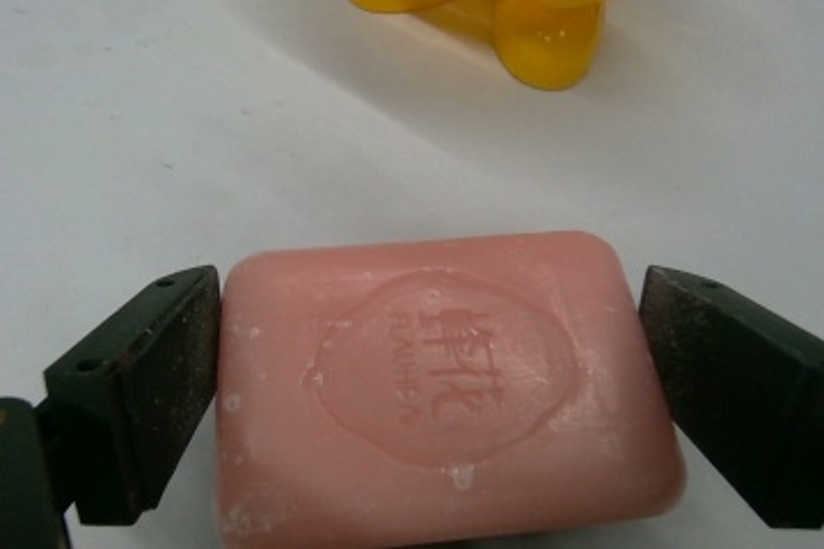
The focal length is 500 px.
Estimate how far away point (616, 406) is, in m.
0.074
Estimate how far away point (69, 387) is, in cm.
6.0
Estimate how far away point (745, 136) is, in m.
0.146
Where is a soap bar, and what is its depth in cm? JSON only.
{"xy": [442, 406], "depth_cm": 7.2}
